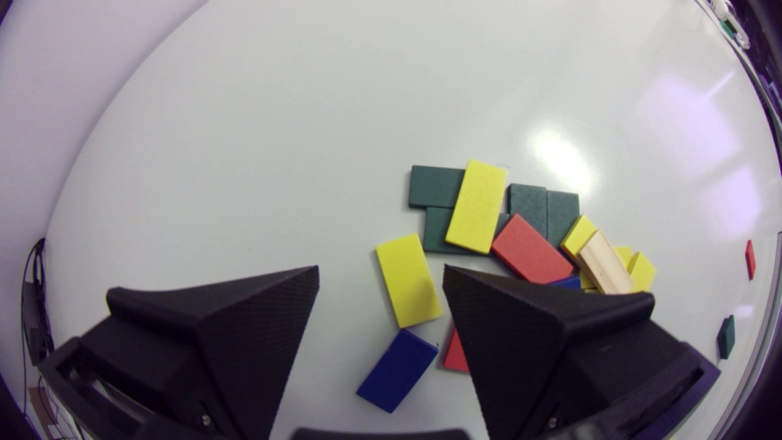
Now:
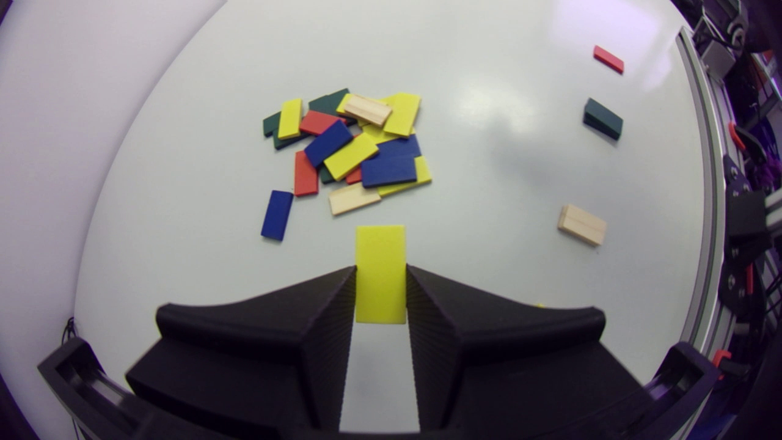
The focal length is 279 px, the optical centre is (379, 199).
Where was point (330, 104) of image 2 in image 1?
[551, 212]
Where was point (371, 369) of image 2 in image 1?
out of view
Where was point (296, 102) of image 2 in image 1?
[497, 175]
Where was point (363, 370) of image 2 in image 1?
out of view
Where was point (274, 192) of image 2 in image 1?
[403, 342]
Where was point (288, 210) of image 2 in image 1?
[418, 379]
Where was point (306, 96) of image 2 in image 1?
[506, 160]
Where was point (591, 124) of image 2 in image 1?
[719, 342]
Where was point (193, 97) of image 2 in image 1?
[269, 34]
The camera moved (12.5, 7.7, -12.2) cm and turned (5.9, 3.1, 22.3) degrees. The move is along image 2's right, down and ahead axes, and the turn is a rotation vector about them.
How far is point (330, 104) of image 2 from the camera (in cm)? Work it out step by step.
Match in image 1: (551, 212)
Lens distortion: too large to triangulate
Estimated depth ≈ 24.9 cm
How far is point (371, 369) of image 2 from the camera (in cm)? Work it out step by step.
Match in image 1: out of view, so can't triangulate
Estimated depth ≈ 17.8 cm
